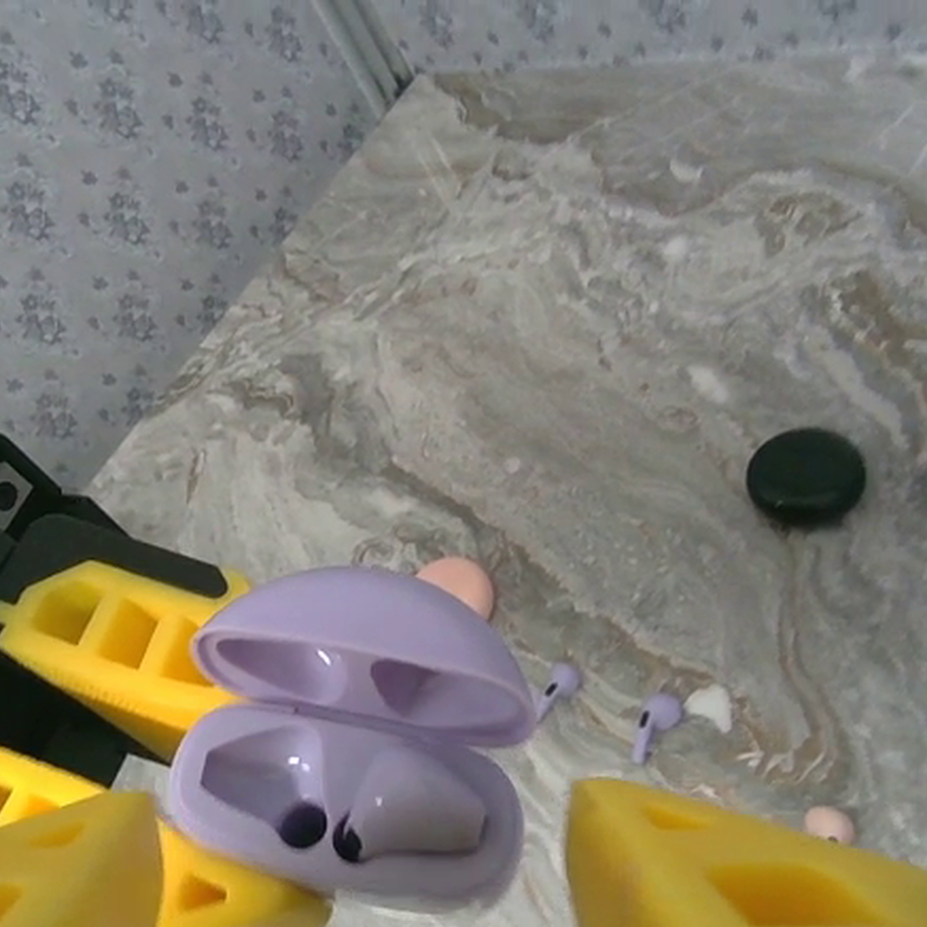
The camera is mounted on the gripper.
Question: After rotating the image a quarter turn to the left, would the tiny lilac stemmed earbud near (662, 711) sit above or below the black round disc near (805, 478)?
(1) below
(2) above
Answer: 1

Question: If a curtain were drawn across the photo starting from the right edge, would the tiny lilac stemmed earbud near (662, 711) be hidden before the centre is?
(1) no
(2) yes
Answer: 2

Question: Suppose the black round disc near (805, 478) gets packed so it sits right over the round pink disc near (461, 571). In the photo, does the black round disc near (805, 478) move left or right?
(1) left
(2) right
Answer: 1

